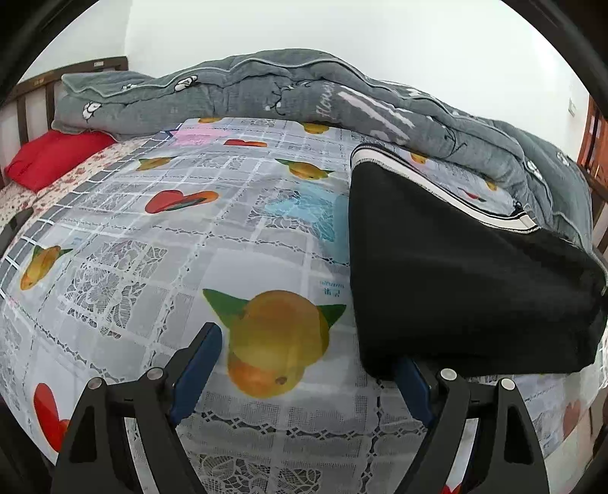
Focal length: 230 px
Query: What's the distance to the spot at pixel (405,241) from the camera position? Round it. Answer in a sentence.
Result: The estimated depth of the spot at pixel (405,241) from the camera is 14 cm.
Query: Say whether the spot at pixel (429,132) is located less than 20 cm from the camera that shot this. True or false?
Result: false
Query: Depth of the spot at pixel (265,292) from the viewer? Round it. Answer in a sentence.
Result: The picture puts the spot at pixel (265,292) at a depth of 14 cm.
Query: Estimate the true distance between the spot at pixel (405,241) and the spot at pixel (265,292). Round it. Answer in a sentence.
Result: The distance separating the spot at pixel (405,241) and the spot at pixel (265,292) is roughly 9 cm.
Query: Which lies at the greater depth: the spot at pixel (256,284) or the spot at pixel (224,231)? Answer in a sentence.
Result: In terms of distance to the camera, between the spot at pixel (256,284) and the spot at pixel (224,231) the larger belongs to the spot at pixel (224,231).
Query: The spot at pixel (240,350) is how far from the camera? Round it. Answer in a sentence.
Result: The estimated depth of the spot at pixel (240,350) from the camera is 11 cm.
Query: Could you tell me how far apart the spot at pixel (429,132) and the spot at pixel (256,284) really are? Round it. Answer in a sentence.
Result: distance from the spot at pixel (429,132) to the spot at pixel (256,284) is roughly 51 cm
